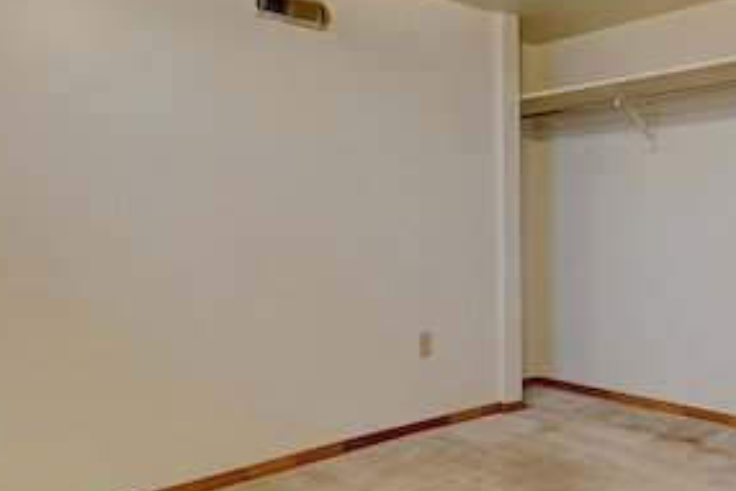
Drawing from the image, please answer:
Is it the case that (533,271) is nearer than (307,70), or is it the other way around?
(307,70)

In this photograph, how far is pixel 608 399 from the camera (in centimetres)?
394

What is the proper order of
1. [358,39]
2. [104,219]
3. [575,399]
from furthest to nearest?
[575,399], [358,39], [104,219]

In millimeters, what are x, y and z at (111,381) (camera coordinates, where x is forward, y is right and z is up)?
(2765, -866, -477)

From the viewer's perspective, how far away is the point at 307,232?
3210 millimetres

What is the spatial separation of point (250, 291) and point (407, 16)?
1.53 metres

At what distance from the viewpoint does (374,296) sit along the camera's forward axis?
11.2 feet

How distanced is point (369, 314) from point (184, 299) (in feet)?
2.82

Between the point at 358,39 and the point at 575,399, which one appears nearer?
the point at 358,39

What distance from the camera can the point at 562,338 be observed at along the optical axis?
168 inches

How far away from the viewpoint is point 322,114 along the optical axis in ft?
10.6

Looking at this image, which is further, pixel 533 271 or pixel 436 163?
pixel 533 271

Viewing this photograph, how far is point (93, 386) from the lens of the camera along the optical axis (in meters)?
2.73

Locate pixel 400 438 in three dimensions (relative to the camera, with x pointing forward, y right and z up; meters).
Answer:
(3.46, 0.18, -0.91)

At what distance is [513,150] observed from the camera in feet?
12.7

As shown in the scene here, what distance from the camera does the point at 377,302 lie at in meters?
3.42

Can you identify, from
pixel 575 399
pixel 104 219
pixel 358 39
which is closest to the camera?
pixel 104 219

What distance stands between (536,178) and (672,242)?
1009 mm

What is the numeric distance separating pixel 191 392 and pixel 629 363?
2.32 m

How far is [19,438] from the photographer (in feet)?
8.55

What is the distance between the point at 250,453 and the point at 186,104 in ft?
4.62

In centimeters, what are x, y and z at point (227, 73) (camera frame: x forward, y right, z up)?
(298, -52, 69)

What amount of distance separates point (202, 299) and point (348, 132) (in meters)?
0.98
